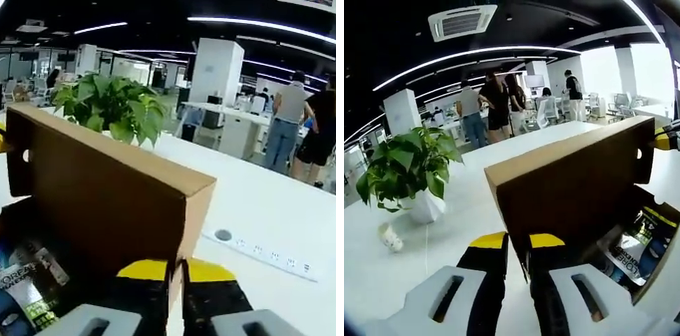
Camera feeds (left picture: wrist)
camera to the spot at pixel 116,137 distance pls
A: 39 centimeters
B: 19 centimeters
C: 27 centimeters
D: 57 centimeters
D
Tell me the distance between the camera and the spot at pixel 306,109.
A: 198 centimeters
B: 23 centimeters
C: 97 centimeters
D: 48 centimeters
A
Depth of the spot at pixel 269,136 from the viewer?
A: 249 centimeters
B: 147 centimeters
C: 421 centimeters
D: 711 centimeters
A
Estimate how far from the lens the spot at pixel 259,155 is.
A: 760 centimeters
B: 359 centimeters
B
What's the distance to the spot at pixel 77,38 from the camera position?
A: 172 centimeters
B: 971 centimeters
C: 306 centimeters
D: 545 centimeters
D
